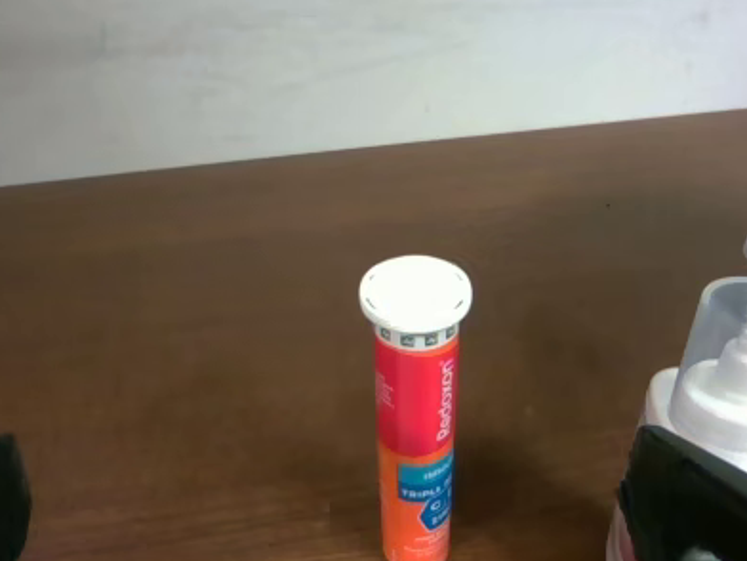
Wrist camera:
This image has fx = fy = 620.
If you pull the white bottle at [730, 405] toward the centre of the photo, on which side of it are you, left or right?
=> Left.
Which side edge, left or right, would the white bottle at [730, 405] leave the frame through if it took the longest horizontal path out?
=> Left.
